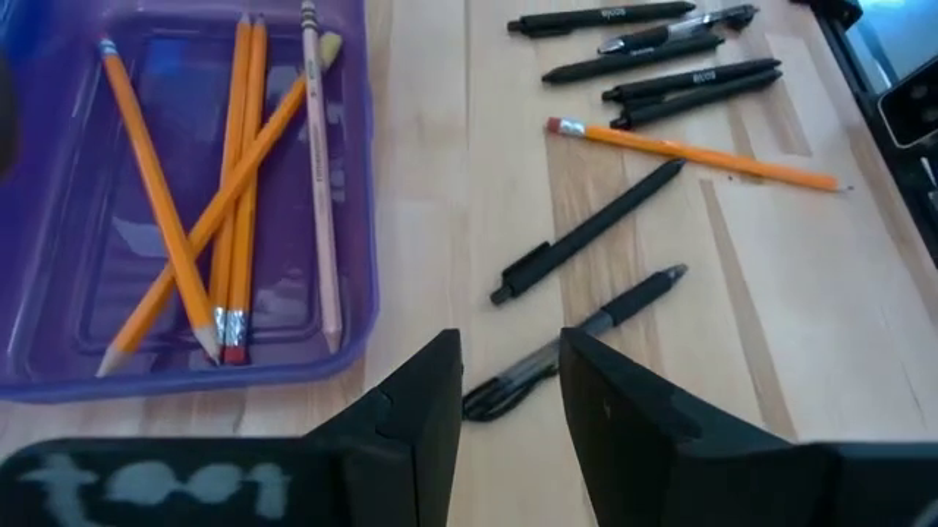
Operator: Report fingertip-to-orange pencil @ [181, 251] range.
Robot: 14.4 cm.
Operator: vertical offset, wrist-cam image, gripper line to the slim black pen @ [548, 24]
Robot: Up 9.8 cm.
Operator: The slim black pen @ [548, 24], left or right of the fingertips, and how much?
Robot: Right 3.7 cm.
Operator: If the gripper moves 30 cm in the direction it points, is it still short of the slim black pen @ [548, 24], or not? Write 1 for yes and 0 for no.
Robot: 0
